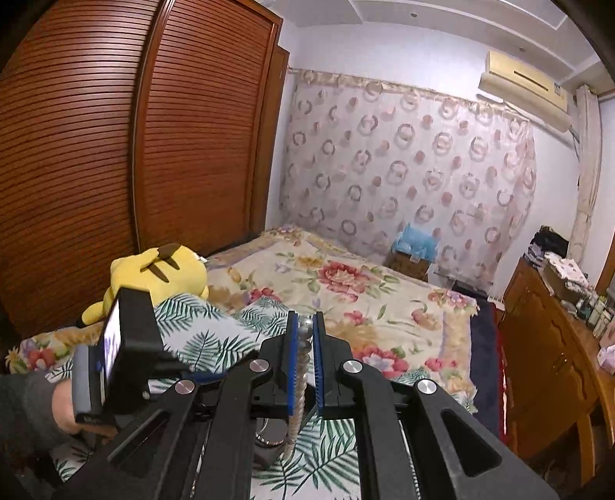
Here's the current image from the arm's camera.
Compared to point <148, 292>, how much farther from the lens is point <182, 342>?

Approximately 207 mm.

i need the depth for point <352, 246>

About 2200 mm from the camera.

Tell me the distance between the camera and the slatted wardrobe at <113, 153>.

600 mm from the camera.

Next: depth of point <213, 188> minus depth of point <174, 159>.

About 269 mm further away.

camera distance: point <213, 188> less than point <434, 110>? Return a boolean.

True

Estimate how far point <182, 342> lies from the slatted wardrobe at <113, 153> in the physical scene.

approx 741 mm

